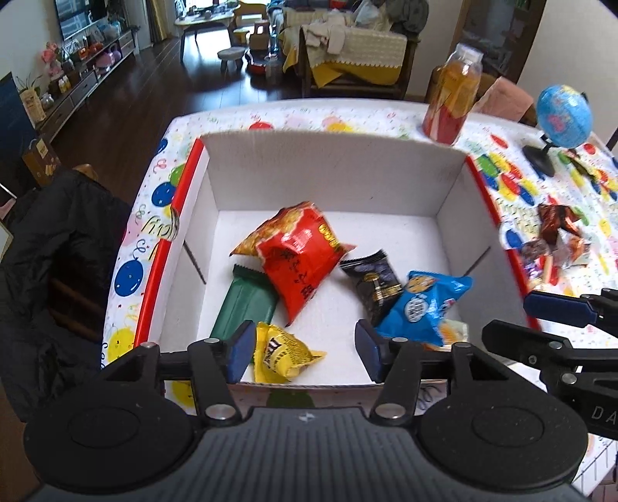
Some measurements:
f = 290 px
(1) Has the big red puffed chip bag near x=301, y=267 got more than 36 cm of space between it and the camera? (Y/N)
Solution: N
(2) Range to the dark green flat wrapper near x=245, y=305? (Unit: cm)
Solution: about 25.8 cm
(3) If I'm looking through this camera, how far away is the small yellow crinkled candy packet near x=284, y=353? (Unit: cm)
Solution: about 21.2 cm
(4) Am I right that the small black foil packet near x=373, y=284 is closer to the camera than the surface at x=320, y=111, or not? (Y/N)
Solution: Y
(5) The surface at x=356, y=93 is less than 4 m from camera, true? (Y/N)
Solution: Y
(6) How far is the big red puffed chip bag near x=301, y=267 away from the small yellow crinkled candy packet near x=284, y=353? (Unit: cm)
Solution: about 7.2 cm
